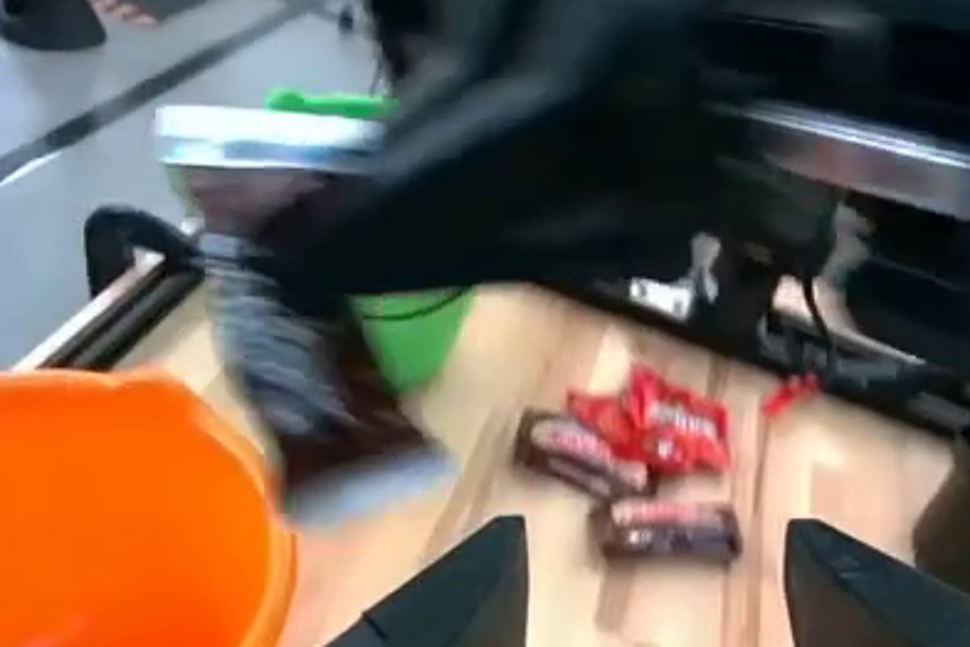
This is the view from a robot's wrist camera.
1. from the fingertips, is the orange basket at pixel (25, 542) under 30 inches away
yes
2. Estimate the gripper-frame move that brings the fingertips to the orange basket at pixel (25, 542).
9.5 inches left, then 4.1 inches down, then 7.5 inches forward
